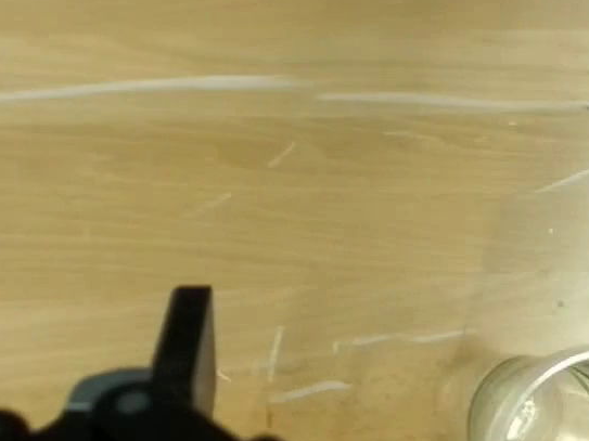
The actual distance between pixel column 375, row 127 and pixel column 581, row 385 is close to 0.170 m.
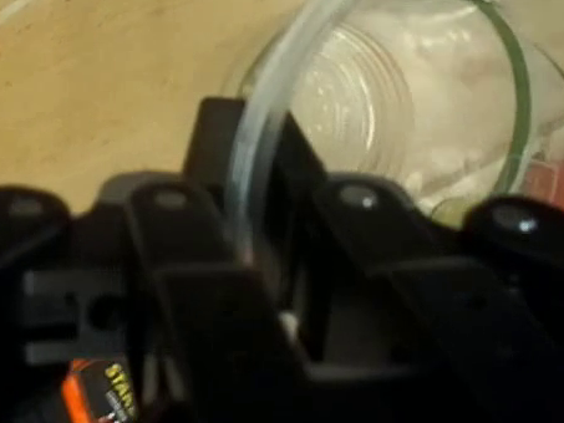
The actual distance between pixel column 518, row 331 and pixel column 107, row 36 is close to 0.311 m.
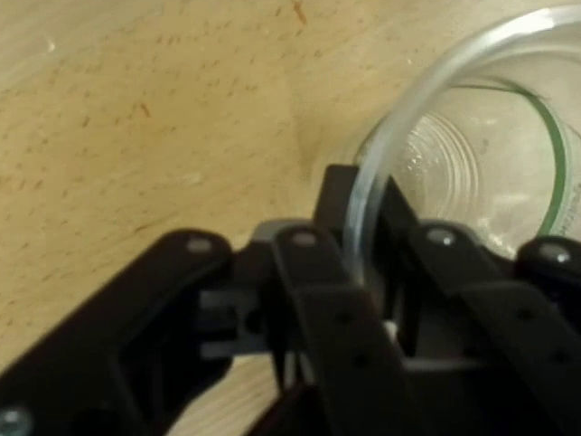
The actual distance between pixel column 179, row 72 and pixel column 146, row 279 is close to 0.133 m.
